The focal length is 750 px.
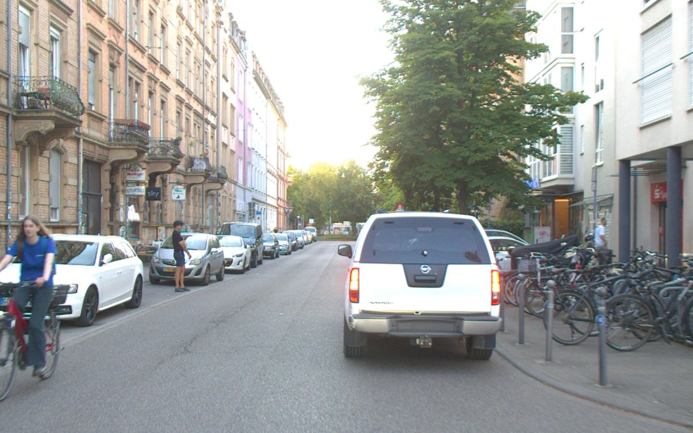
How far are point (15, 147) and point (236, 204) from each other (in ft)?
134

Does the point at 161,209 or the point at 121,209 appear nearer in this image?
the point at 121,209

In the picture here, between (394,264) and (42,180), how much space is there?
53.8ft

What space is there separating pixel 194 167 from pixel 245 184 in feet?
78.5

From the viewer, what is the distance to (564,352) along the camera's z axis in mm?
9598

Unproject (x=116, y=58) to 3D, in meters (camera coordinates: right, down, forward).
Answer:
(-8.87, -5.80, 28.86)

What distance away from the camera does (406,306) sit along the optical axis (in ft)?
27.7

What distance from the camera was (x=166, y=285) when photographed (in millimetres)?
20889

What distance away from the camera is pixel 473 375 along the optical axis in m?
8.03

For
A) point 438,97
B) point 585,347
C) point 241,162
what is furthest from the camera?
point 241,162

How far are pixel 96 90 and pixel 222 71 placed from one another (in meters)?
27.1

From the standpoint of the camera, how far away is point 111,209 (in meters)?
29.1

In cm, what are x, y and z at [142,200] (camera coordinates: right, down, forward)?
(-893, -67, 3261)

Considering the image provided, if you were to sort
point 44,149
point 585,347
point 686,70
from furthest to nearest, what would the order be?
point 44,149 > point 686,70 > point 585,347

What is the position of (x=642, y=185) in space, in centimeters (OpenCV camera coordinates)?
(1098, -110, 2830)

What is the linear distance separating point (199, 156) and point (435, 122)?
1598 cm

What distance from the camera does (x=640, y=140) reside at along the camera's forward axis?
19445 mm

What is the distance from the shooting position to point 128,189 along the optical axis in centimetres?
2971

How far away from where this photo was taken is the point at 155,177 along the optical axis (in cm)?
3488

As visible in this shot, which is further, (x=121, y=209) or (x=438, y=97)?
(x=121, y=209)

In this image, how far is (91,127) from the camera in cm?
2609

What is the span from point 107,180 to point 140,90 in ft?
20.5

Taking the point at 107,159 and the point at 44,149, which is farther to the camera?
the point at 107,159
